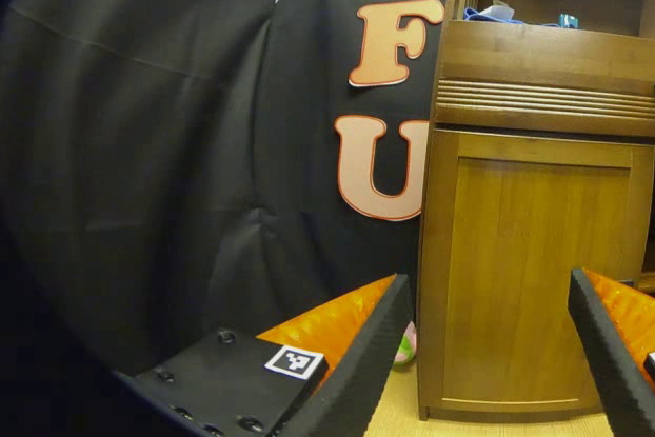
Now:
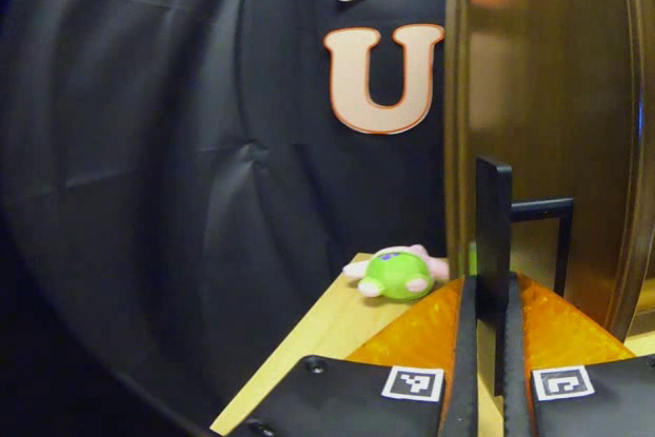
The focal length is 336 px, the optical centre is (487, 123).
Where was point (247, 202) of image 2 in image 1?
[253, 259]
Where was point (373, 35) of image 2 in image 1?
[380, 125]
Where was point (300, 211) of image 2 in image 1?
[302, 272]
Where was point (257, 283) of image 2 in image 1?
[255, 329]
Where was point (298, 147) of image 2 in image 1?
[305, 217]
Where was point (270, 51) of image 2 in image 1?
[283, 123]
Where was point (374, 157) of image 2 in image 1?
[374, 236]
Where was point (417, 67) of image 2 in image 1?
[418, 163]
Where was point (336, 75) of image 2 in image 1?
[344, 159]
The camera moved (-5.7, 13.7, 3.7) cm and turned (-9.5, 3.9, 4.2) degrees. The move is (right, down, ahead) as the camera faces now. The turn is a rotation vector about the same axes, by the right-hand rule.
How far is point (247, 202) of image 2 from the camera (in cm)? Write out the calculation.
In image 1: (253, 259)
Lens distortion: too large to triangulate
Depth by eye ≈ 70.4 cm
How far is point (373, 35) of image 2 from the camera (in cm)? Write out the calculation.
In image 1: (380, 125)
Lens distortion: too large to triangulate
Depth by eye ≈ 80.6 cm
